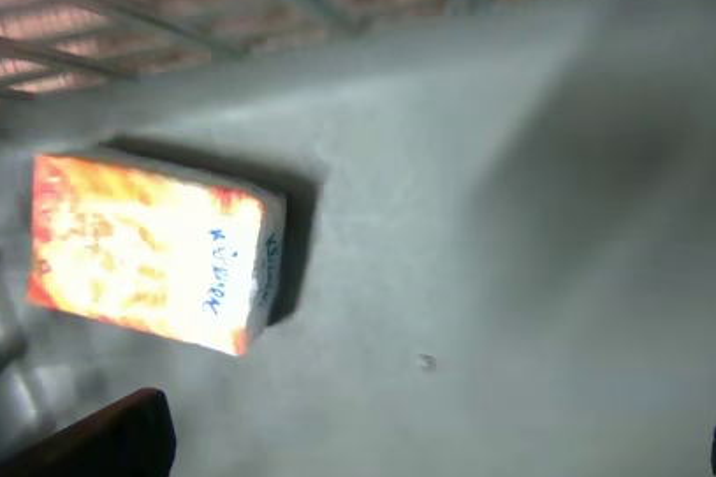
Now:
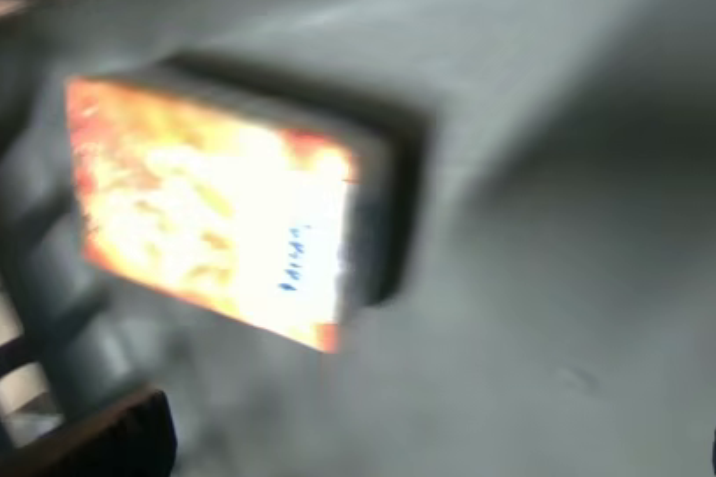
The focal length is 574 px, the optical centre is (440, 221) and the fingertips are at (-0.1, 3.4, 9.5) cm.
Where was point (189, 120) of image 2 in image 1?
[139, 183]
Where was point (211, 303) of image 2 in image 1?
[146, 325]
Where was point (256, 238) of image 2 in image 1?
[187, 268]
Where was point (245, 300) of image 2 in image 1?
[174, 319]
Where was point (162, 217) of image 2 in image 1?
[109, 257]
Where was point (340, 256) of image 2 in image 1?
[254, 277]
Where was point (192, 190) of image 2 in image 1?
[137, 235]
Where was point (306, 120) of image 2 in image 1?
[227, 183]
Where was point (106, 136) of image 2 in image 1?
[68, 196]
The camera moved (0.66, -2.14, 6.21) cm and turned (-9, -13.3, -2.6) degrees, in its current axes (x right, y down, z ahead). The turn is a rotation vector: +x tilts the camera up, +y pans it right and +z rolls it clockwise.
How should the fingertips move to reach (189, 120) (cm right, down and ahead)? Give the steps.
In image 1: (139, 183)
Lens distortion: small
Corrected for the turn = (139, 183) rotated by (9, 13.3, 2.6) degrees = (292, 88)
Parallax in x = 292 - 189 = 103 px
Pixels from centre = 292 - 440 = -148 px
Depth = (focal length * move right - pixels from centre * move ahead) / parallax = (574 * 0.66 - (-148) * 6.21) / 103 = (378.84 - (-919.08)) / 103 = 1297.92 / 103 = 12.6 cm
Right of the camera = (x - centre x) * depth / focal length = (189 - 440) * 12.6 / 574 = -5.5 cm
Down from the camera = (y - centre y) * depth / focal length = (120 - 221) * 12.6 / 574 = -2.2 cm
Offset = (right, down, depth) - fingertips = (-5.5, -2.2, 12.6) - (-0.1, 3.4, 9.5) = (-5.4, -5.6, 3.1) cm
Is that point where the fingertips would close? no
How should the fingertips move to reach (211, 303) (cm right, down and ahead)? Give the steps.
In image 1: (146, 325)
Lens distortion: small
Corrected for the turn = (146, 325) rotated by (9, 13.3, 2.6) degrees = (300, 219)
Parallax in x = 300 - 211 = 89 px
Pixels from centre = 300 - 440 = -140 px
Depth = (focal length * move right - pixels from centre * move ahead) / parallax = (574 * 0.66 - (-140) * 6.21) / 89 = (378.84 - (-869.4)) / 89 = 1248.24 / 89 = 14.0 cm
Right of the camera = (x - centre x) * depth / focal length = (211 - 440) * 14.0 / 574 = -5.6 cm
Down from the camera = (y - centre y) * depth / focal length = (303 - 221) * 14.0 / 574 = 2.0 cm
Offset = (right, down, depth) - fingertips = (-5.6, 2.0, 14.0) - (-0.1, 3.4, 9.5) = (-5.5, -1.4, 4.5) cm
Is that point where the fingertips would close? no
